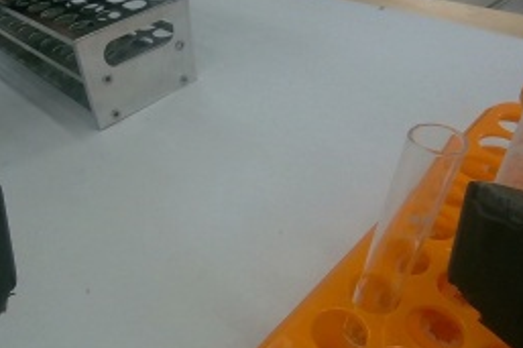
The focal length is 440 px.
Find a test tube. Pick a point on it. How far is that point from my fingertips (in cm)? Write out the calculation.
Where the fingertips would meet: at (233, 235), depth ≈ 11.2 cm
Test tube: at (434, 147), depth ≈ 12.1 cm
Ahead = object depth - fingertip depth = 12.1 - 11.2 = 0.9 cm
Right of the fingertips ≈ 5.6 cm
Down from the fingertips ≈ -2.3 cm
Total distance = √(ahead² + right² + down²) = √(0.9² + 5.6² + (-2.3)²) = 6.1 cm
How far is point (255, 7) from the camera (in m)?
0.49
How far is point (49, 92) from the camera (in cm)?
40.1
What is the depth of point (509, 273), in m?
0.07
